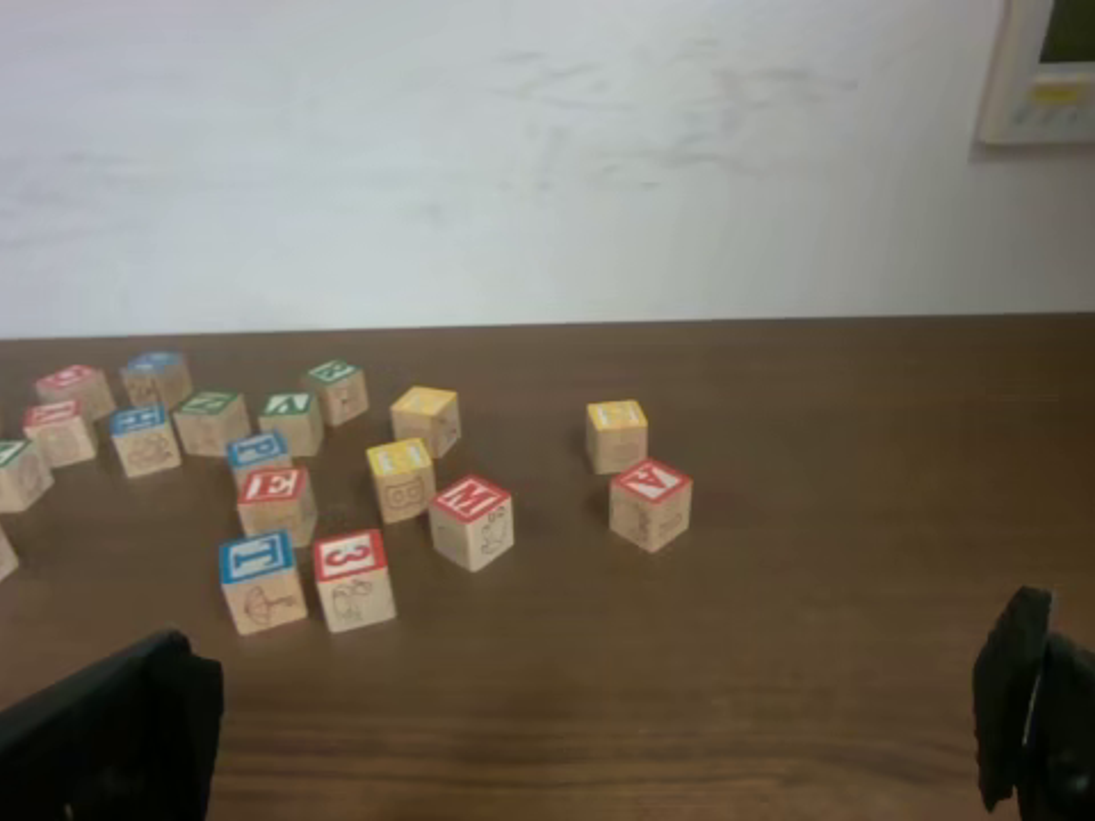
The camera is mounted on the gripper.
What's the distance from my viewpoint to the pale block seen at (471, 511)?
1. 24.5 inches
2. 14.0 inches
2
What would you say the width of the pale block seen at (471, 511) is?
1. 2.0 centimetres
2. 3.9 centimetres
2
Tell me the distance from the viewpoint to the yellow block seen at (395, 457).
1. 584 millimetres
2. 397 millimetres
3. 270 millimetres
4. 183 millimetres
2
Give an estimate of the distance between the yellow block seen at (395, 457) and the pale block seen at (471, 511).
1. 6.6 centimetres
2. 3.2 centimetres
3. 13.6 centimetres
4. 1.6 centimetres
1
